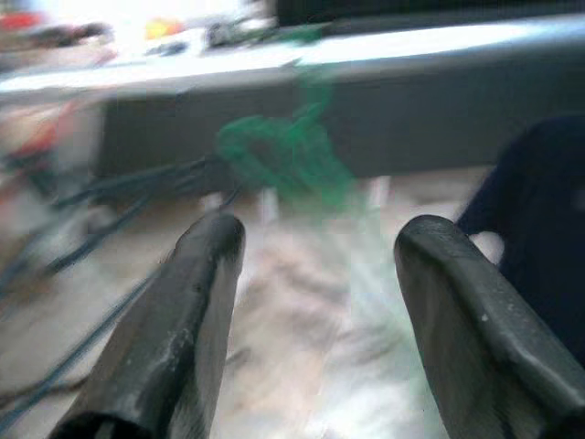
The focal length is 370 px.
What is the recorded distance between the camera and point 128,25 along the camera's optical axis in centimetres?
111.2

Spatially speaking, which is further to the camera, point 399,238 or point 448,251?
point 399,238

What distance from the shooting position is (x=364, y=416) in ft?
2.623

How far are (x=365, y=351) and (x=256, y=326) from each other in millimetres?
287

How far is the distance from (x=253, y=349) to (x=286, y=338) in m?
0.087

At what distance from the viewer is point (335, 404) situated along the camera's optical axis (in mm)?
820

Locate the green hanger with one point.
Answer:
(284, 155)

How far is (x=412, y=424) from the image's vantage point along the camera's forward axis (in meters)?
0.785

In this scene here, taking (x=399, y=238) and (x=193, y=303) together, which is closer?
(x=193, y=303)

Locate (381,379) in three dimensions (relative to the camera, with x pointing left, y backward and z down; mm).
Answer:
(-210, -857, 366)

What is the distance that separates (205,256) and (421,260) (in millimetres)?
48

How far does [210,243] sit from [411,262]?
4.8 cm

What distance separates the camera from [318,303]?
1027mm

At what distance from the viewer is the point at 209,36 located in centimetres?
101.4

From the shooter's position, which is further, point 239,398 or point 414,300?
point 239,398

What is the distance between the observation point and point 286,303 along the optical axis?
3.385 ft

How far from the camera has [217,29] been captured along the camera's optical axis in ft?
3.559

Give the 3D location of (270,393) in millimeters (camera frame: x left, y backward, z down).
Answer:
(49, -842, 392)
